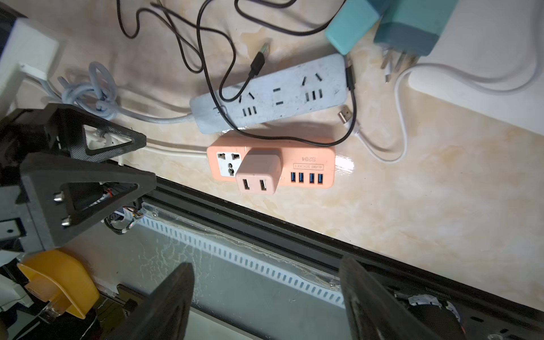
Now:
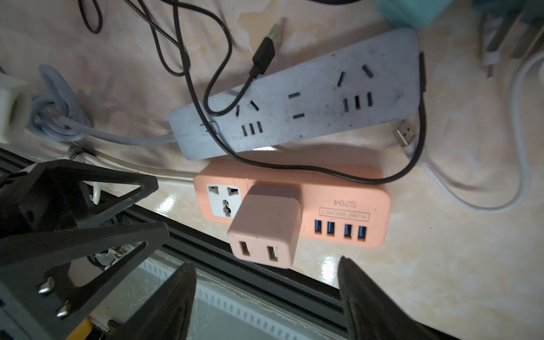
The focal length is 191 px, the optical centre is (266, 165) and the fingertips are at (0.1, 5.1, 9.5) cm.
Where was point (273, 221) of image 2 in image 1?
[263, 167]
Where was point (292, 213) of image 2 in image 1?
[275, 163]
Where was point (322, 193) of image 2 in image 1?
[294, 153]
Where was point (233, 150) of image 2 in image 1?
[236, 126]
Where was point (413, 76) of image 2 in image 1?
[343, 81]
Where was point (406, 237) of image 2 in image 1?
[351, 186]
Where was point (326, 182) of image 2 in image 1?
[297, 146]
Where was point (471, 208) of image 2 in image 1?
[383, 161]
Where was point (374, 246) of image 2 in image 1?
[328, 186]
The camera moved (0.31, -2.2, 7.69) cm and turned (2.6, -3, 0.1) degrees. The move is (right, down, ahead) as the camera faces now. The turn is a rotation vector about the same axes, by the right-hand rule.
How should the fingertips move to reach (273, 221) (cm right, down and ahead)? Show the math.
In image 1: (263, 167)
Lens distortion: small
With the camera's turn undone = (263, 167) rotated by (-2.6, 3, -0.1) degrees = (273, 176)
Parallax in y = 176 − 221 = -45 px
Pixels from centre = 176 − 165 = 11 px
Depth = (focal length × move down − pixels from centre × move ahead) / parallax = (191 × (-2.2) − 11 × 7.69) / (-45) = (-420.2 − 84.59) / (-45) = -504.79 / (-45) = 11.2 cm
Right of the camera ≈ 0.4 cm
Down from the camera ≈ 3.1 cm
Offset = (right, down, depth) − fingertips = (0.4, 3.1, 11.2) − (0.1, 5.1, 9.5) = (0.3, -2.0, 1.7) cm
Would closing now pinch that exact spot? no
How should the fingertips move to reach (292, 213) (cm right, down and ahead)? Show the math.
In image 1: (275, 163)
Lens distortion: small, but non-square pixels can throw off triangulation
Depth by eye ≈ 12.2 cm
Right of the camera ≈ 1.7 cm
Down from the camera ≈ 2.9 cm
Offset = (right, down, depth) − fingertips = (1.7, 2.9, 12.2) − (0.1, 5.1, 9.5) = (1.6, -2.2, 2.7) cm
Would closing now pinch that exact spot? no
